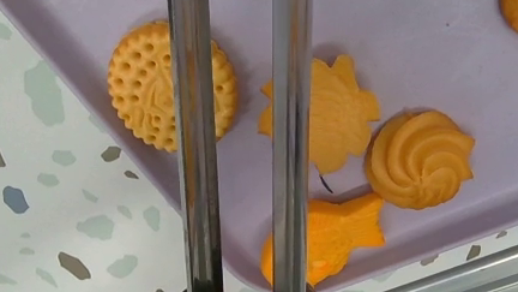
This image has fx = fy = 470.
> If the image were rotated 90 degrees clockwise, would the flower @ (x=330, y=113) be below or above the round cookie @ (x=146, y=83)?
Below.
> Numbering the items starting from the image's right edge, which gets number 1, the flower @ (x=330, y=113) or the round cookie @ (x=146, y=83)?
The flower.
